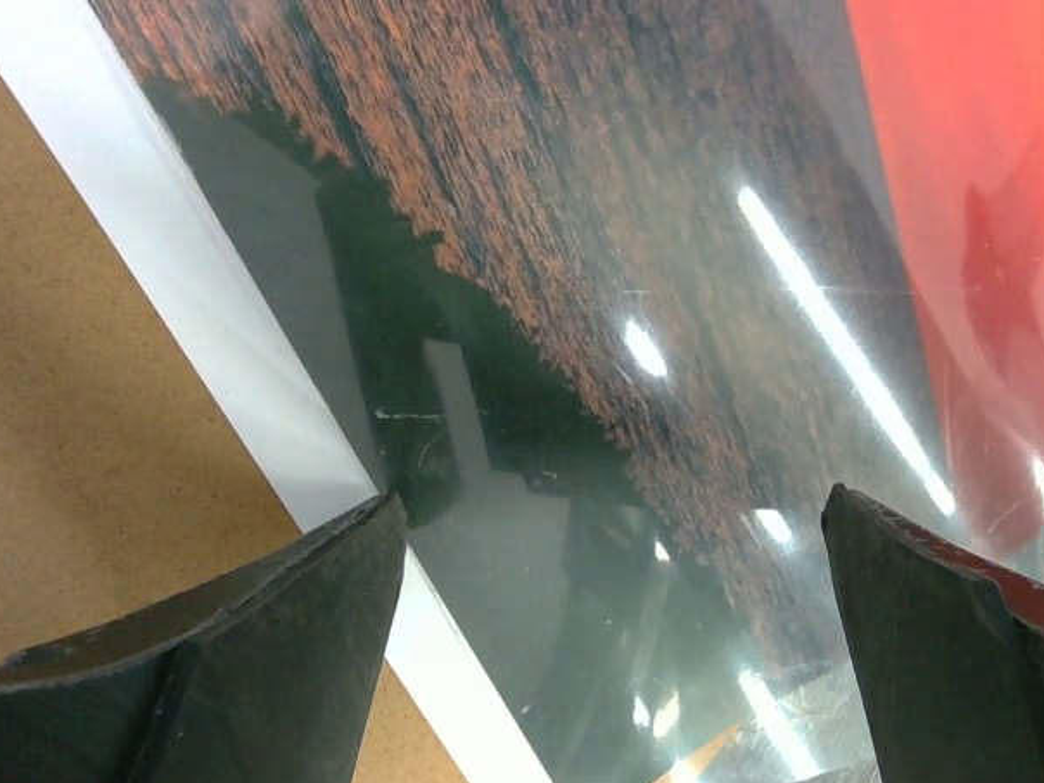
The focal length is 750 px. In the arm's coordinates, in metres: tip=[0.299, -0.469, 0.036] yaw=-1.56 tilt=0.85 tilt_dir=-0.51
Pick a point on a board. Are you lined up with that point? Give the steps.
Board: at (37, 382)
Going straight down, the gripper lands at: (562, 483)
Error right in the image ≈ -0.093 m
Error up in the image ≈ 0.029 m
Image right, in the arm's axes = (cos(yaw), sin(yaw)) = (cos(-1.56), sin(-1.56)) = (0.011, -1.000)
Image up, in the arm's axes = (-sin(yaw), cos(yaw)) = (1.000, 0.011)
Move = error right · image right + error up · image up = -0.093 · (0.011, -1.000) + 0.029 · (1.000, 0.011) = (0.028, 0.093) m
Goal = tip + move = (0.299, -0.469) + (0.028, 0.093) = (0.327, -0.376) m
Length of the move = √(0.028² + 0.093²) = 0.097 m
Lined up (within 0.02 m)? 0.097 ≥ 0.02, so no
